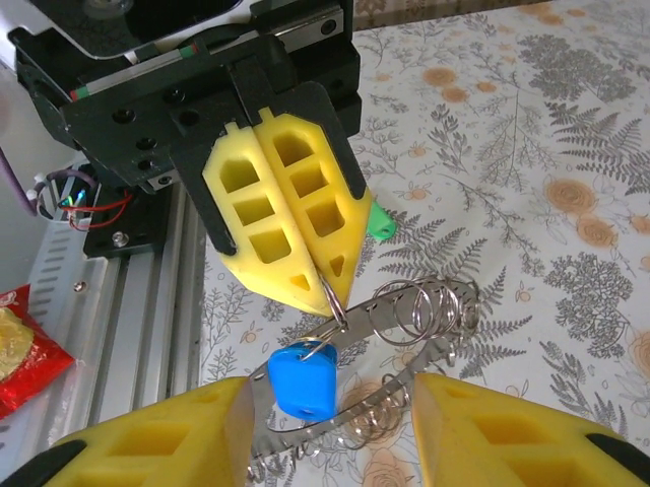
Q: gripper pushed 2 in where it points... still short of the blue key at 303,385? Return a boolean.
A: False
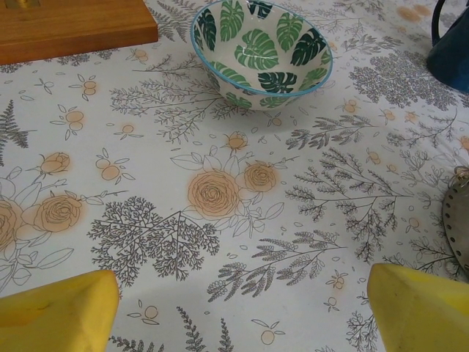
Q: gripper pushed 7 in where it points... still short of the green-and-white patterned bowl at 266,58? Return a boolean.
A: True
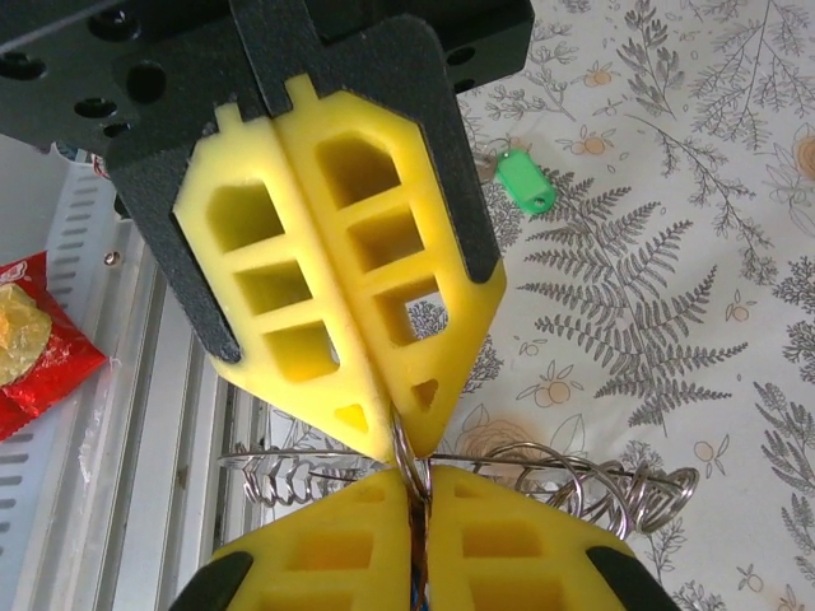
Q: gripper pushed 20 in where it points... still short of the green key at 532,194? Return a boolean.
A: False
